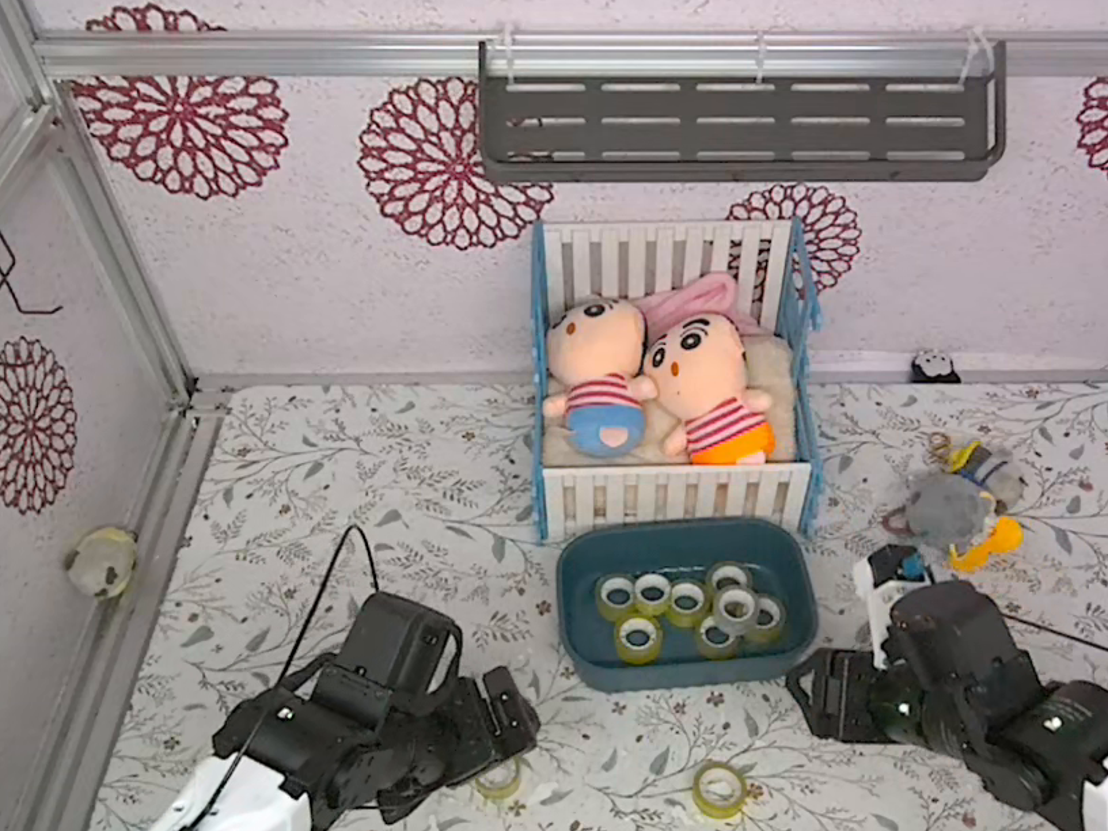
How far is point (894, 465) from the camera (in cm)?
116.4
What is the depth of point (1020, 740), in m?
0.59
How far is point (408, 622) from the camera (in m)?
0.63
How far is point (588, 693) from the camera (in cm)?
97.4
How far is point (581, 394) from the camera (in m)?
1.08
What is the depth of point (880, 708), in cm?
72.8
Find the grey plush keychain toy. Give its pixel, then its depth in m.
(941, 507), 1.036 m
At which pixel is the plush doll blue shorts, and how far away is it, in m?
(598, 356), 1.082 m
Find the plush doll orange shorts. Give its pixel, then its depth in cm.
(698, 375), 104.1 cm
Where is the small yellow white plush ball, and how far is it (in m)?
(105, 558), 1.047 m
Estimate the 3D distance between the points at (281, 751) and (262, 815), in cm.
4.2
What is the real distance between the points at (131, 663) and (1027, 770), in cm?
84.1
